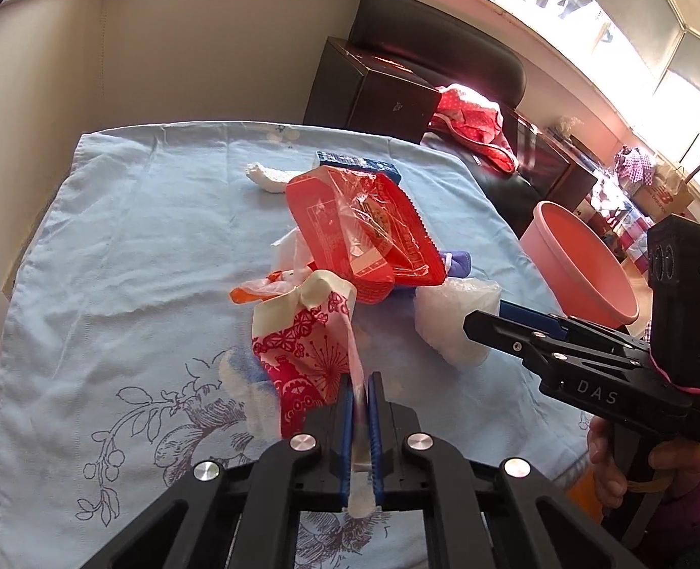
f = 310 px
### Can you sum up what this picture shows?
A black gripper holds a patterned wrapper over a cloth-covered table scattered with crumpled packaging, while a hand holds a second black gripper at the right.

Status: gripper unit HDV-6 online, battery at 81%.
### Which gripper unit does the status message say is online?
HDV-6

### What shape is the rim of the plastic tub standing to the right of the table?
Round

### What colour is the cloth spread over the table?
Light blue

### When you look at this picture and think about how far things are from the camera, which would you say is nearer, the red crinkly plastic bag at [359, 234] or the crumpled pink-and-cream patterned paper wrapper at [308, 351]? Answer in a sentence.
The nearer to the camera, of the red crinkly plastic bag at [359, 234] and the crumpled pink-and-cream patterned paper wrapper at [308, 351], is the crumpled pink-and-cream patterned paper wrapper.

